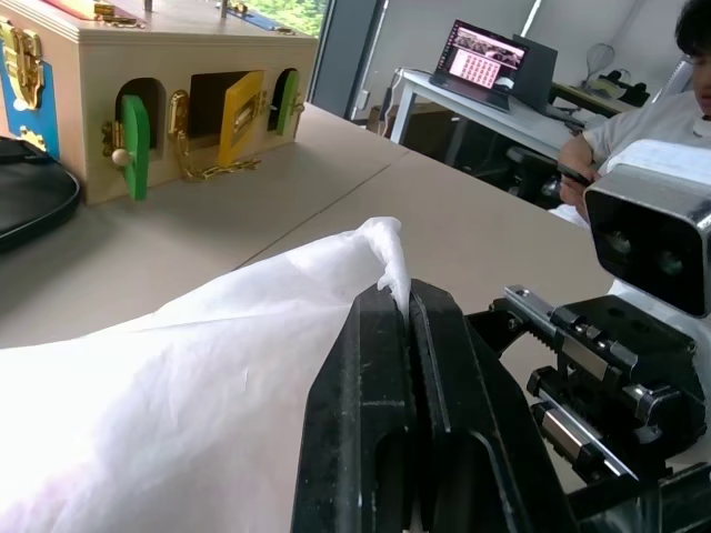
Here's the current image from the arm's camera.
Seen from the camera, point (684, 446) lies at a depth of 12 centimeters.
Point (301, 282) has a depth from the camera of 11 centimeters.
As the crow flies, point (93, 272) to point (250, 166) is 22 centimeters.
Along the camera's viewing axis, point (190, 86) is 36 centimeters out.
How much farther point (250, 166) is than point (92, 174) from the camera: 14 centimeters.
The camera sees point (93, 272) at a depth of 29 centimeters.
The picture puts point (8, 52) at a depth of 30 centimeters.
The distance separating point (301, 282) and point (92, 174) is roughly 29 centimeters.
